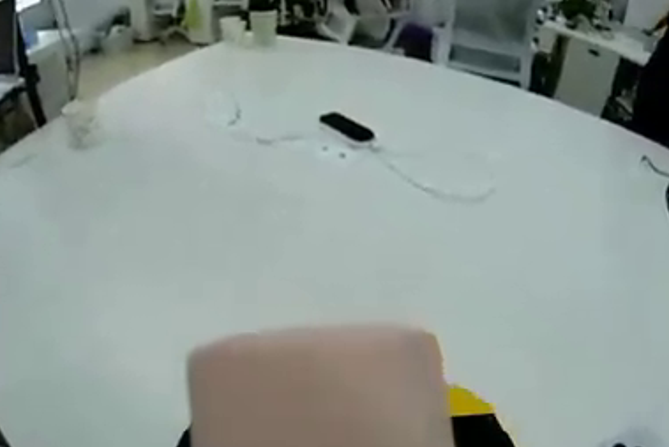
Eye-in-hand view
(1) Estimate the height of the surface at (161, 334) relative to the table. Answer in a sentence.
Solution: Measured up from the table, the surface at (161, 334) is at 0.0 inches.
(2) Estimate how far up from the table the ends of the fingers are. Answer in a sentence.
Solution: The tool tip's height over the table is 7.7 inches.
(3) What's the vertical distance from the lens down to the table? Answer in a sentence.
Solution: The camera is 12.5 inches above the table.
